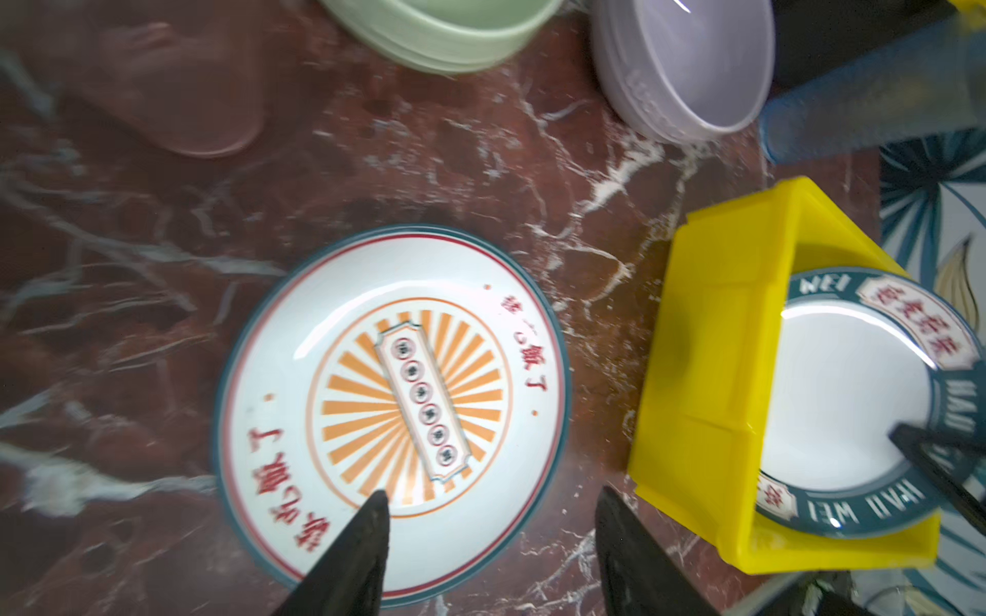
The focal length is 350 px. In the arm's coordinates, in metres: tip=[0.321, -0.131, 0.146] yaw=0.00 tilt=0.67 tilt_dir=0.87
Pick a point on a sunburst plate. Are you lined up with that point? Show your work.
Sunburst plate: pixel (394, 406)
Spot straight below the gripper: (392, 404)
Gap right in the image: about 0.001 m
Gap up in the image: about -0.002 m
Image right, in the arm's axes = (cos(yaw), sin(yaw)) = (cos(0.00), sin(0.00)) = (1.000, 0.000)
Image up, in the arm's axes = (-sin(yaw), cos(yaw)) = (0.000, 1.000)
Move = gap right * image right + gap up * image up = 0.001 * (1.000, 0.000) + (-0.002) * (0.000, 1.000) = (0.001, -0.002) m
Goal = tip + move = (0.321, -0.131) + (0.001, -0.002) = (0.322, -0.133) m
Distance to move = sqrt(0.001^2 + (-0.002)^2) = 0.002 m
Lined up (within 0.02 m)? 0.002 < 0.02, so yes
